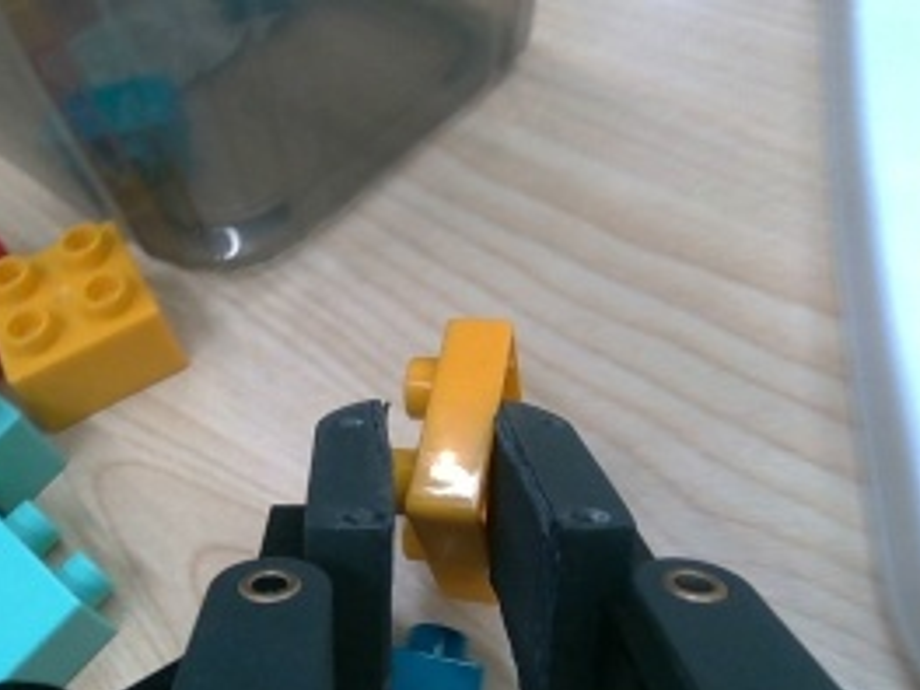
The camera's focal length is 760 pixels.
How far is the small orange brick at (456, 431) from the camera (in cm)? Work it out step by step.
Actual span ≈ 3.7 cm
Endpoints: (440, 584), (469, 319)
Span in pixels = √((469 - 440)² + (584 - 319)²) = 267 px
Distance = focal length × actual span / span in pixels = 760 × 3.7 / 267 = 10.5 cm
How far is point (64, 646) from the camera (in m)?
0.124
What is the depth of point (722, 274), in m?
0.160
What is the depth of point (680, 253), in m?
0.164
